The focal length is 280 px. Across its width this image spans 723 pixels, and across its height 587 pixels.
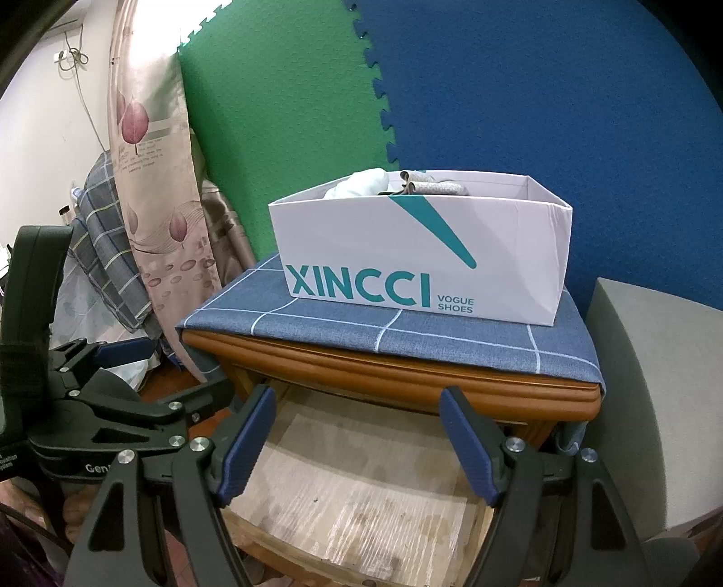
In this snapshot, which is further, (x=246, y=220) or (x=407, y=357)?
(x=246, y=220)

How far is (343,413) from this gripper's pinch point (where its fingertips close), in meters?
0.35

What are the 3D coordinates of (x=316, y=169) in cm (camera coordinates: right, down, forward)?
(-10.1, -36.0, 63.0)

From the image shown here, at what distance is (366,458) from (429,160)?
1.858 ft

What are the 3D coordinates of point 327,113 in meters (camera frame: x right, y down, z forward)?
(-0.067, -0.463, 0.524)

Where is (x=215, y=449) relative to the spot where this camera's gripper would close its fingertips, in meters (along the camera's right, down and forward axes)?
(-0.047, 0.008, -0.056)

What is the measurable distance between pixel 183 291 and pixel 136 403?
74.3 cm

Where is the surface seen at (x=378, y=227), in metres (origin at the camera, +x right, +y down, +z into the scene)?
(0.019, -0.076, 0.240)

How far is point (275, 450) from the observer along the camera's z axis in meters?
0.40

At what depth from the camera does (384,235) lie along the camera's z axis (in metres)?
0.24

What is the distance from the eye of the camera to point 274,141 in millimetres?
625

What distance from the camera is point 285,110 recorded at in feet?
1.82

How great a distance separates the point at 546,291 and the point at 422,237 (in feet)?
0.41

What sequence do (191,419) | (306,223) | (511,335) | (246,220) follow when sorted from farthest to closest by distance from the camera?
(246,220)
(306,223)
(511,335)
(191,419)

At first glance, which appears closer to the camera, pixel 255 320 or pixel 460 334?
pixel 460 334

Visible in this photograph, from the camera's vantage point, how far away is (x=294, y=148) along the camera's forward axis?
2.029ft

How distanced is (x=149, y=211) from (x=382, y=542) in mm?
920

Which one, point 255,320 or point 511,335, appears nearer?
point 511,335

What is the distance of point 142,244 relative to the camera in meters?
0.61

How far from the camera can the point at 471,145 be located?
0.44m

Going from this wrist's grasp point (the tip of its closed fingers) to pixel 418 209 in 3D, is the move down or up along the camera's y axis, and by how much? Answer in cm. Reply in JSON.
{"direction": "up", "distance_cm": 12.1}

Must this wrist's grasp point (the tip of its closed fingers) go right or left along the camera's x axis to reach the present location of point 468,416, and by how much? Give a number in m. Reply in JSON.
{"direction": "right", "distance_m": 0.041}

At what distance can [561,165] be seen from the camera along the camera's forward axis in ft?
1.20

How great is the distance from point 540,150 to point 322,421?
642mm

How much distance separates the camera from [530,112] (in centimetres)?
33.6

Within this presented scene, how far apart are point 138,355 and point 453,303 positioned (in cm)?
29.0

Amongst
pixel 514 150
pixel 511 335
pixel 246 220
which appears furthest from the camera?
pixel 246 220
